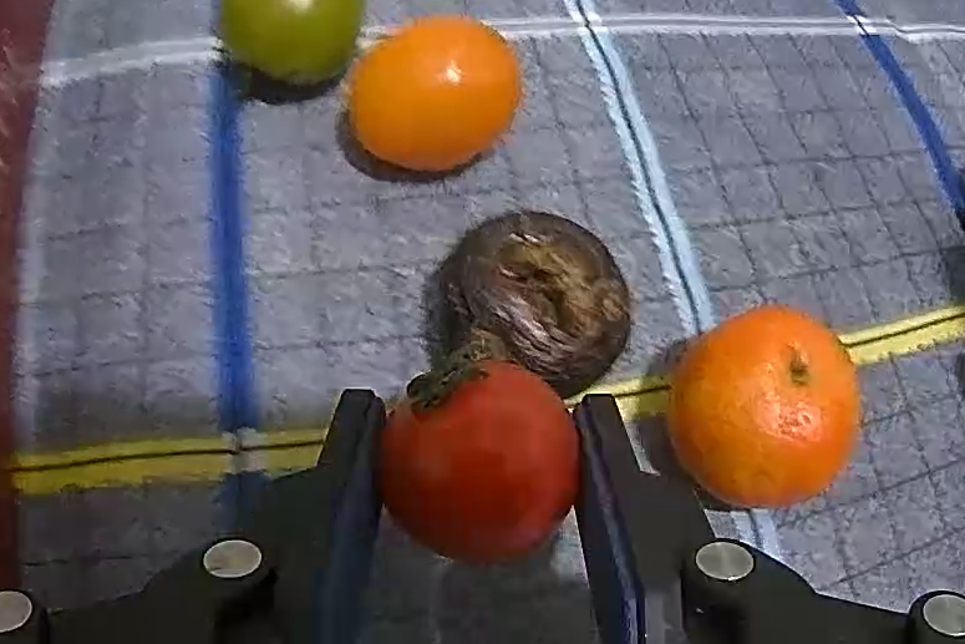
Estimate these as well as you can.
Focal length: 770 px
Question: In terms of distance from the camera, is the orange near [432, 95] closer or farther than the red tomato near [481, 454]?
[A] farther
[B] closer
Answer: A

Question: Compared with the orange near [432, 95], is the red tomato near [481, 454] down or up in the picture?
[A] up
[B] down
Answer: B

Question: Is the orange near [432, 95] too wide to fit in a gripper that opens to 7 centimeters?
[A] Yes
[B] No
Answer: B

